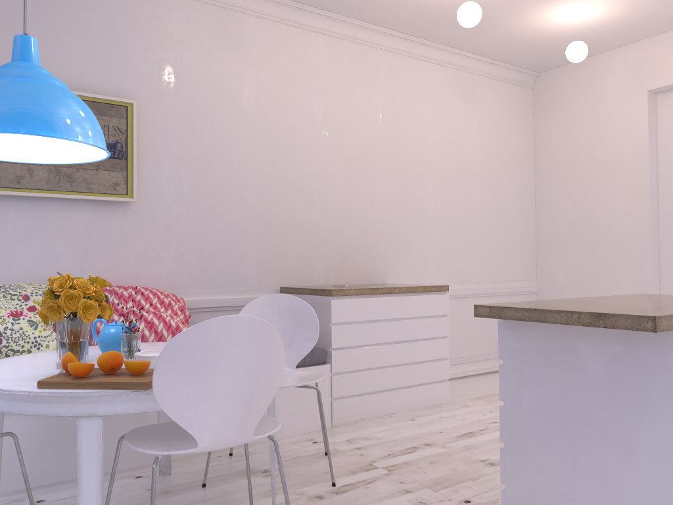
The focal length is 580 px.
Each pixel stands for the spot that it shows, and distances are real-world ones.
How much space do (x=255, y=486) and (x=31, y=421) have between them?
1.06 metres

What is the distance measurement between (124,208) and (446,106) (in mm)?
3014

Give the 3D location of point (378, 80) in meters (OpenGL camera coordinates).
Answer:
(0.34, 1.42, -4.81)

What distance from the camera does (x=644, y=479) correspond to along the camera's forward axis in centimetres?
175

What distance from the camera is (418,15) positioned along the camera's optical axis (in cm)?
453

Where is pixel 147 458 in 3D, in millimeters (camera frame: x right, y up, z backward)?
(-950, -1036, -2930)

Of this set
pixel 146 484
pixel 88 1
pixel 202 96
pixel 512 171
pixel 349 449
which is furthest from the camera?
pixel 512 171

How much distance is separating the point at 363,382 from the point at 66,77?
8.52ft

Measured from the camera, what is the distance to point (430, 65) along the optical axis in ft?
16.9

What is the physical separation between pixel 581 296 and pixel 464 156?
5.68 ft

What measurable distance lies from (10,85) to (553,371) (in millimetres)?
2043

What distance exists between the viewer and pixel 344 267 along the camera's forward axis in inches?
180

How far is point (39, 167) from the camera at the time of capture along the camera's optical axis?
130 inches

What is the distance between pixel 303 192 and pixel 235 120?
28.4 inches

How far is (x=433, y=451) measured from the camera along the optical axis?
3096 millimetres

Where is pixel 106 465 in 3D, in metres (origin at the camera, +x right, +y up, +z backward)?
(-1.11, -1.03, -2.82)

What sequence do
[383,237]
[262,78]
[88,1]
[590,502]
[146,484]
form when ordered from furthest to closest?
[383,237] → [262,78] → [88,1] → [146,484] → [590,502]

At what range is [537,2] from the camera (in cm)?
433

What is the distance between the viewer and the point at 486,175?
554 cm

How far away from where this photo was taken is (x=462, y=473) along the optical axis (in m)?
2.77

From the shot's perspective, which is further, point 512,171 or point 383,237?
point 512,171

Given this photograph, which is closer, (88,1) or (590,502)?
(590,502)

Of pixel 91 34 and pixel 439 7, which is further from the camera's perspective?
pixel 439 7
